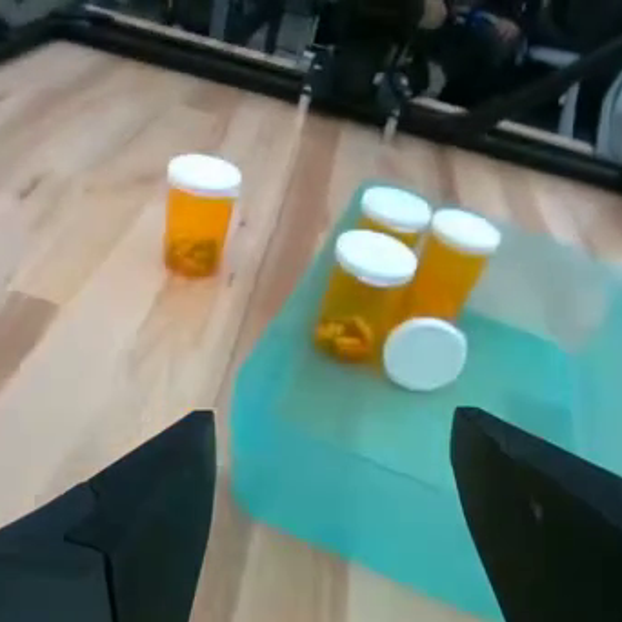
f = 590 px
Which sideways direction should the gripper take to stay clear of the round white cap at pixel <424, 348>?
Left
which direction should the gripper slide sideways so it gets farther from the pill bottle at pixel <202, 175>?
Right
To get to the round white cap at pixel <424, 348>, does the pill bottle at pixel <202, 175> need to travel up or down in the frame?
Down
